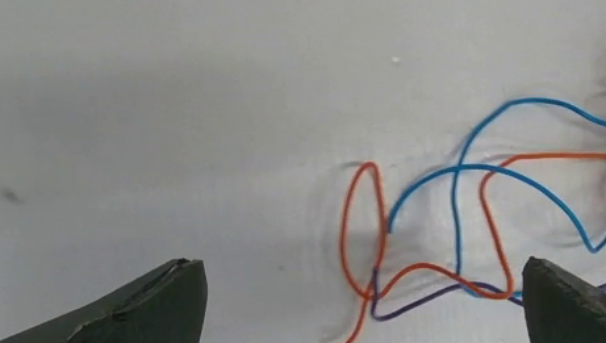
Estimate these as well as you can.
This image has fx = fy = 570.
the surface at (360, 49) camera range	20 centimeters.
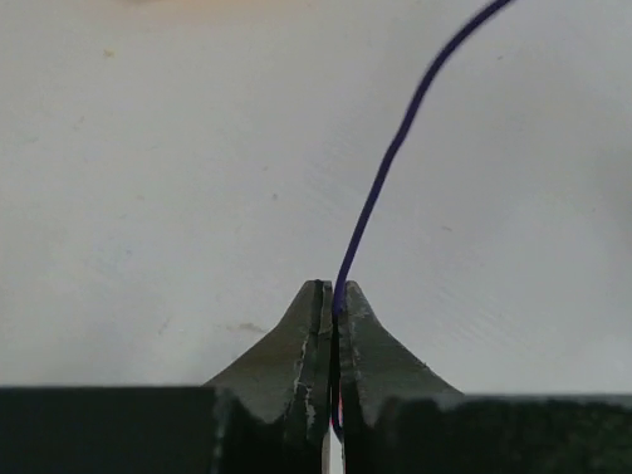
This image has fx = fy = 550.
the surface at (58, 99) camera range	27 centimeters.
